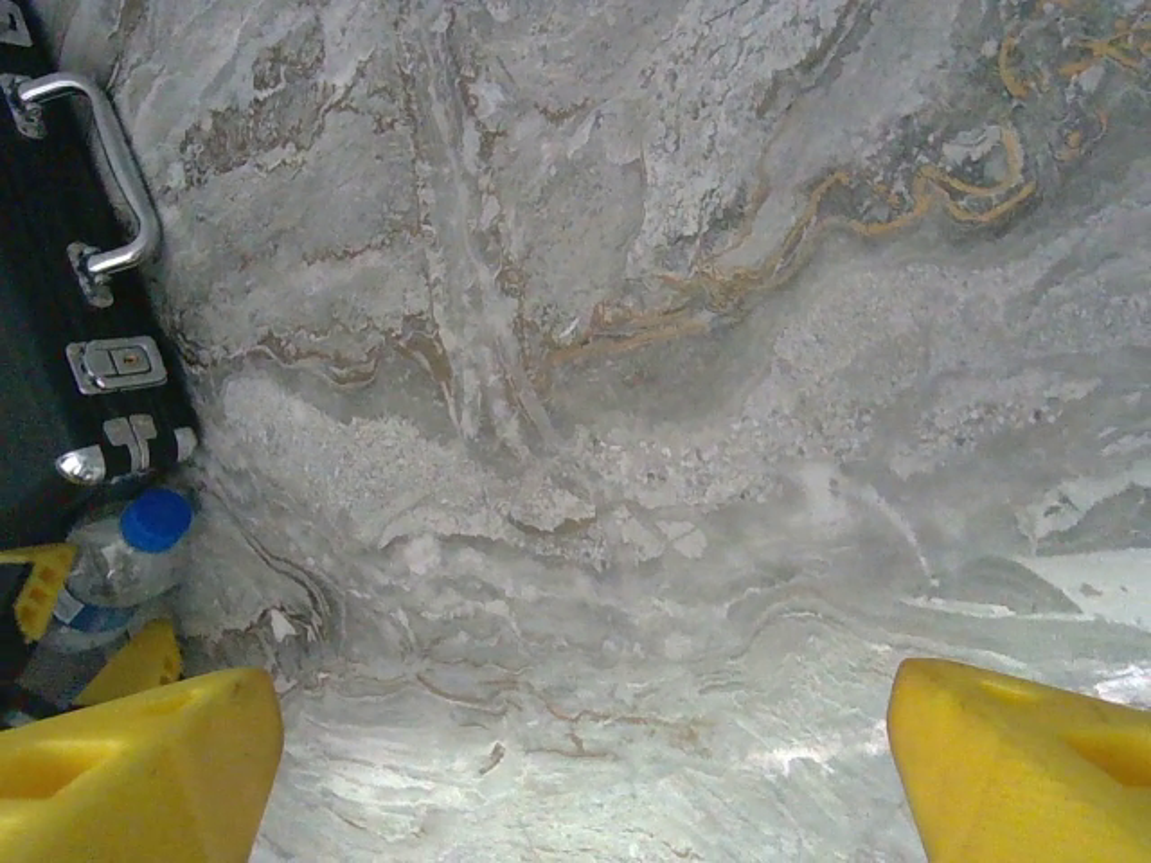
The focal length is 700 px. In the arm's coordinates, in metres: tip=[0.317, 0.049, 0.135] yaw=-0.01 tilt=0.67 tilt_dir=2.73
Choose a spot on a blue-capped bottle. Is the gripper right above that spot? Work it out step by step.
Blue-capped bottle: pixel (126, 567)
Going straight down, the gripper lands at: (843, 489)
Error right in the picture ~ -0.349 m
Error up in the picture ~ -0.084 m
Picture right, in the arm's axes = (cos(yaw), sin(yaw)) = (cos(-0.01), sin(-0.01)) = (1.000, -0.010)
Picture up, in the arm's axes = (-sin(yaw), cos(yaw)) = (0.010, 1.000)
Move = error right * picture right + error up * picture up = -0.349 * (1.000, -0.010) + (-0.084) * (0.010, 1.000) = (-0.350, -0.081) m
New position = tip + move = (0.317, 0.049) + (-0.350, -0.081) = (-0.033, -0.032) m
Length of the move = sqrt((-0.350)**2 + (-0.081)**2) = 0.359 m
Lined up (within 0.02 m)? 0.359 >= 0.02, so no
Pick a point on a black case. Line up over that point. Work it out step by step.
Black case: pixel (98, 418)
Going straight down, the gripper lands at: (843, 489)
Error right in the picture ~ -0.333 m
Error up in the picture ~ -0.001 m
Picture right, in the arm's axes = (cos(yaw), sin(yaw)) = (cos(-0.01), sin(-0.01)) = (1.000, -0.010)
Picture up, in the arm's axes = (-sin(yaw), cos(yaw)) = (0.010, 1.000)
Move = error right * picture right + error up * picture up = -0.333 * (1.000, -0.010) + (-0.001) * (0.010, 1.000) = (-0.333, 0.002) m
New position = tip + move = (0.317, 0.049) + (-0.333, 0.002) = (-0.016, 0.051) m
Length of the move = sqrt((-0.333)**2 + 0.002**2) = 0.333 m
Lined up before the move (within 0.02 m)? 0.333 >= 0.02, so no
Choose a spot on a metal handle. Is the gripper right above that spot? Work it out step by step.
Metal handle: pixel (98, 265)
Going straight down, the gripper lands at: (843, 489)
Error right in the picture ~ -0.352 m
Error up in the picture ~ 0.071 m
Picture right, in the arm's axes = (cos(yaw), sin(yaw)) = (cos(-0.01), sin(-0.01)) = (1.000, -0.010)
Picture up, in the arm's axes = (-sin(yaw), cos(yaw)) = (0.010, 1.000)
Move = error right * picture right + error up * picture up = -0.352 * (1.000, -0.010) + 0.071 * (0.010, 1.000) = (-0.351, 0.075) m
New position = tip + move = (0.317, 0.049) + (-0.351, 0.075) = (-0.034, 0.124) m
Length of the move = sqrt((-0.351)**2 + 0.075**2) = 0.359 m
Lined up (within 0.02 m)? 0.359 >= 0.02, so no
